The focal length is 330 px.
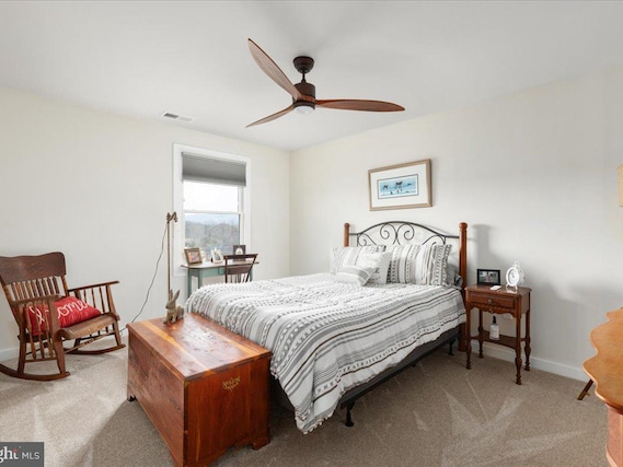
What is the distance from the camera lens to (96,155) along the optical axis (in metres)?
3.60

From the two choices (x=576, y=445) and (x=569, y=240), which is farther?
(x=569, y=240)

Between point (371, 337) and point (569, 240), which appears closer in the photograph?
point (371, 337)

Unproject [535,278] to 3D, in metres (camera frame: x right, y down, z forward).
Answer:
(2.00, 0.40, 2.91)

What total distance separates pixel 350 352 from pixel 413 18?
205 centimetres

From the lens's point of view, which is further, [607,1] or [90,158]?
[90,158]

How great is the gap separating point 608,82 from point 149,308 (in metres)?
4.94

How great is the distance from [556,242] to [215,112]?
11.6 feet

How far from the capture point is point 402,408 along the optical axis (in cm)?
223

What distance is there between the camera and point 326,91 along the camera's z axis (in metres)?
2.99

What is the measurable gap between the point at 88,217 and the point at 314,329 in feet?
9.91

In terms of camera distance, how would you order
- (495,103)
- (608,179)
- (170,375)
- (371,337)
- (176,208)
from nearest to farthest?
(170,375), (371,337), (608,179), (495,103), (176,208)

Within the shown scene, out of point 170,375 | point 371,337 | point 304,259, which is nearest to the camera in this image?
point 170,375

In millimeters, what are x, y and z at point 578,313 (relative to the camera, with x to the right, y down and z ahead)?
(2212, 661, 2686)

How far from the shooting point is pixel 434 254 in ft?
10.5

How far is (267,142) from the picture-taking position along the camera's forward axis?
15.9 feet

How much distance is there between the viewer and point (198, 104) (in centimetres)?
339

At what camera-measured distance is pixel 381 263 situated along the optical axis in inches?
130

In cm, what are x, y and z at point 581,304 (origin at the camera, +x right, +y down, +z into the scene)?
(223, 59, 267)

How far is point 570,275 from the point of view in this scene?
8.93ft

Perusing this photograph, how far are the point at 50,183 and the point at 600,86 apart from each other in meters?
4.99

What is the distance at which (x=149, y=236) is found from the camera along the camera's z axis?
3962mm

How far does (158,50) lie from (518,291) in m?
3.35
